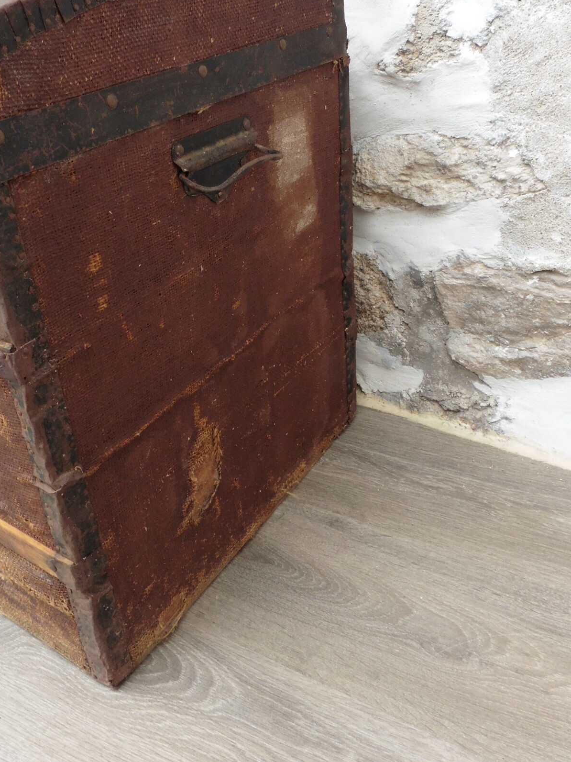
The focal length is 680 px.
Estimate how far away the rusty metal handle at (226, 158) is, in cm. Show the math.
Endpoints: (184, 189), (279, 151)
Real span: about 9.1 cm
Apparent span = sqrt((279 - 184)^2 + (189 - 151)^2) = 102 px
Distance = focal length * real span / apparent span = 680 * 9.1 / 102 = 60.7 cm
